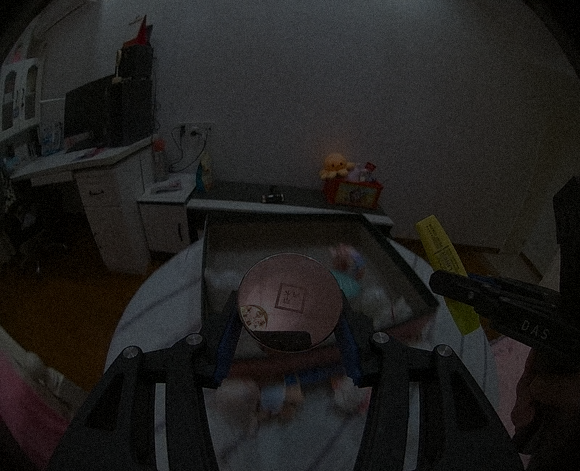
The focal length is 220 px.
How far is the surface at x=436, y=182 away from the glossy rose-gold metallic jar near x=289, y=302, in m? 1.908 metres
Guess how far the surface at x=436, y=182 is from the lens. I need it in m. 1.472 metres
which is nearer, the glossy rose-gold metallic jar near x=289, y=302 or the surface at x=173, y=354 the surface at x=173, y=354
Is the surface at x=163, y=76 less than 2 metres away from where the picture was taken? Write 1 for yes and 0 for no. 1
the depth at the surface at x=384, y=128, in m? 1.249 metres
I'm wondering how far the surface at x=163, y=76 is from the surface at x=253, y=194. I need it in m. 0.992 metres
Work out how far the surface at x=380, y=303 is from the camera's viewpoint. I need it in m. 0.244 metres
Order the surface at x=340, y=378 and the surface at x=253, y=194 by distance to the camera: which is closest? the surface at x=340, y=378
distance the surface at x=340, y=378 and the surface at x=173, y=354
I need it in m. 0.188 metres
